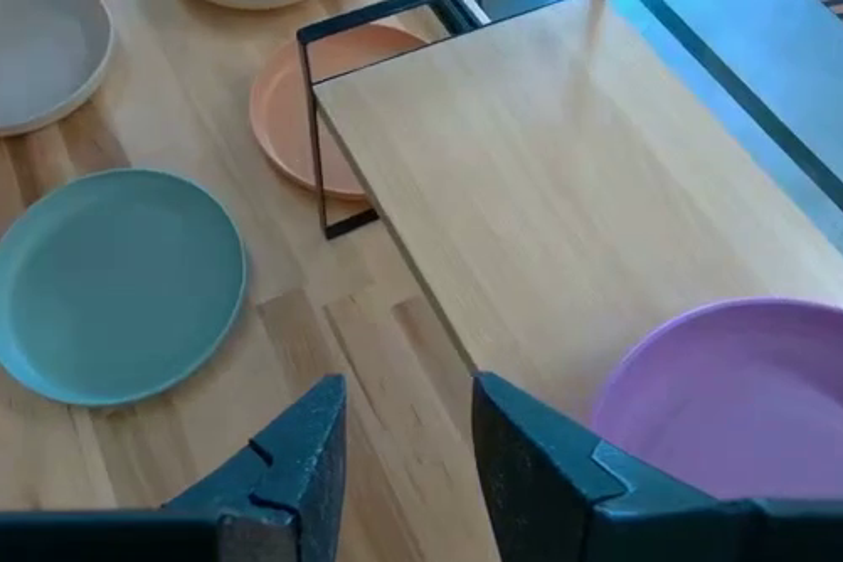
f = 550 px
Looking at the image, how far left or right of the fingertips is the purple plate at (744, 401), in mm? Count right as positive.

160

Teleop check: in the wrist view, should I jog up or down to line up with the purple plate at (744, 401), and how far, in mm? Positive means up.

-70

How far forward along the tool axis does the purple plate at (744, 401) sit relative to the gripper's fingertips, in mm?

116

